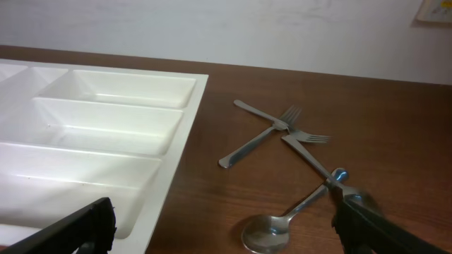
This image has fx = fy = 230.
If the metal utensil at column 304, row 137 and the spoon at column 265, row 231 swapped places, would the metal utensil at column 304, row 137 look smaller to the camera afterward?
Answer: no
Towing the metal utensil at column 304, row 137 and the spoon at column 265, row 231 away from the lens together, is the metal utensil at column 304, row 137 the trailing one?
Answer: no
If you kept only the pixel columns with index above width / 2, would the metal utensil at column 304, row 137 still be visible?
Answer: yes
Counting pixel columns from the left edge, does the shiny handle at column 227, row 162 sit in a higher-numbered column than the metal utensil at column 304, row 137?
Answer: no
